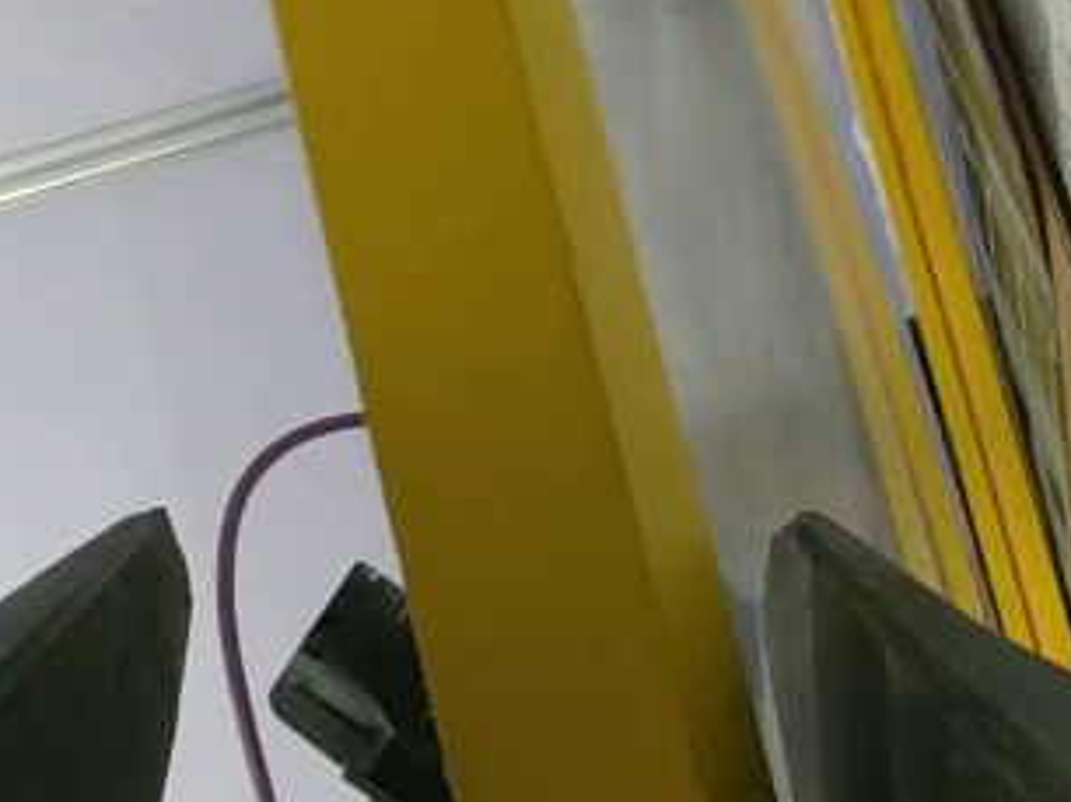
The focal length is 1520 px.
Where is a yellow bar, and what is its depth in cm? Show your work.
Position in the image: (614, 793)
Edge pixels: (357, 362), (640, 295)
Apparent span = sqrt((640 - 357)**2 + (362 - 295)**2) = 291 px
Physical span ~ 2.1 cm
Depth = focal length * physical span / apparent span = 1520 * 2.1 / 291 = 11.0 cm
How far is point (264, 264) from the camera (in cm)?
110.6
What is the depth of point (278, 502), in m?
1.090
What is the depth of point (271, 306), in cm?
110.3
